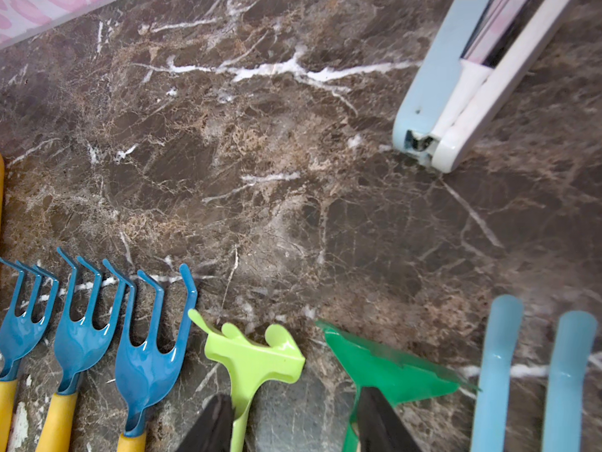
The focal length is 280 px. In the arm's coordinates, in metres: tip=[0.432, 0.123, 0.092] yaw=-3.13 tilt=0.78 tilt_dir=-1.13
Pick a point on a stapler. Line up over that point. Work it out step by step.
Stapler: at (466, 86)
Going straight down, the gripper lands at: (345, 374)
Offset right in the image ≈ 0.071 m
Offset up in the image ≈ 0.133 m
Image right, in the arm's axes = (cos(yaw), sin(yaw)) = (cos(-3.13), sin(-3.13)) = (-1.000, -0.012)
Image up, in the arm's axes = (-sin(yaw), cos(yaw)) = (0.012, -1.000)
Move = offset right * image right + offset up * image up = 0.071 * (-1.000, -0.012) + 0.133 * (0.012, -1.000) = (-0.069, -0.134) m
Target = tip + move = (0.432, 0.123) + (-0.069, -0.134) = (0.363, -0.011) m
Length of the move = sqrt((-0.069)^2 + (-0.134)^2) = 0.151 m
Lined up before the move (within 0.02 m)? 0.151 >= 0.02, so no
